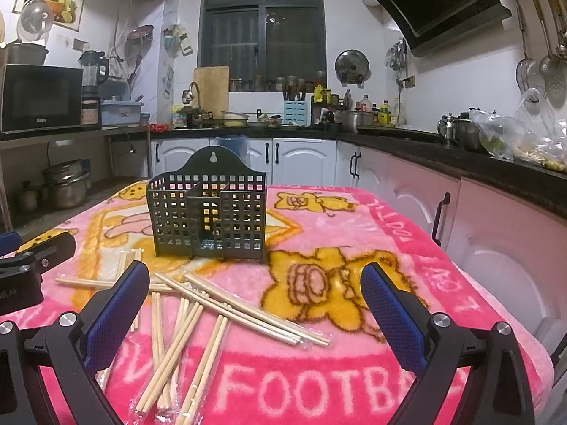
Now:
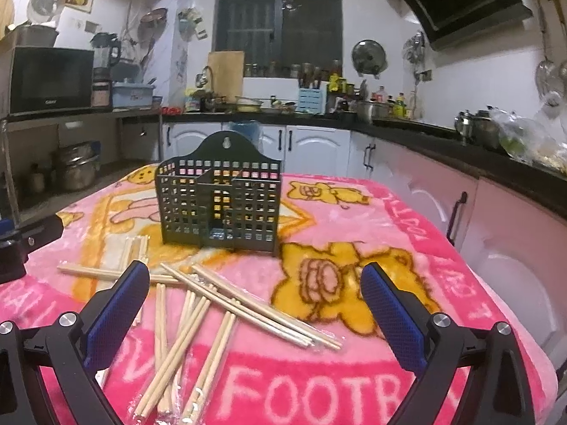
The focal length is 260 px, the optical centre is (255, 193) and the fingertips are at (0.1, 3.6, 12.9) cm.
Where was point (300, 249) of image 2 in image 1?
[288, 256]
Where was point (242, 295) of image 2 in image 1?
[233, 299]
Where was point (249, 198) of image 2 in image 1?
[236, 209]
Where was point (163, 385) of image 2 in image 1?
[162, 382]
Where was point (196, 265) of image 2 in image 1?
[188, 274]
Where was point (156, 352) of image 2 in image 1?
[154, 354]
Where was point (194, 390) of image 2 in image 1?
[191, 387]
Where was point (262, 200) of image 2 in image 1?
[249, 211]
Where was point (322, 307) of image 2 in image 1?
[310, 307]
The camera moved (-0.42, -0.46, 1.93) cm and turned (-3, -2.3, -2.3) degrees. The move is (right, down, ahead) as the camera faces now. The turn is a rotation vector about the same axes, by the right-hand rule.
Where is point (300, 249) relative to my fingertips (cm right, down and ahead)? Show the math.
Match in image 1: (288, 256)
Lens distortion: small
Without the rotation = (288, 256) rotated by (3, 2.3, 2.3) degrees = (296, 244)
Disparity in y = 244 − 249 = -5 px, too small to triangulate
Depth by eye ≈ 36.9 cm
Right of the camera ≈ 6.6 cm
Down from the camera ≈ 8.2 cm
From the fingertips = (right, down, depth) − fingertips = (6.6, 8.2, 36.9) − (0.1, 3.6, 12.9) = (6.5, 4.6, 24.0) cm
Would the fingertips close on that exact spot? no
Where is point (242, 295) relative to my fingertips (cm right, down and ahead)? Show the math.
Match in image 1: (233, 299)
Lens distortion: too large to triangulate
Depth by eye ≈ 25.8 cm
Right of the camera ≈ -1.4 cm
Down from the camera ≈ 10.7 cm
From the fingertips = (right, down, depth) − fingertips = (-1.4, 10.7, 25.8) − (0.1, 3.6, 12.9) = (-1.5, 7.1, 12.9) cm
Would the fingertips close on that exact spot? no
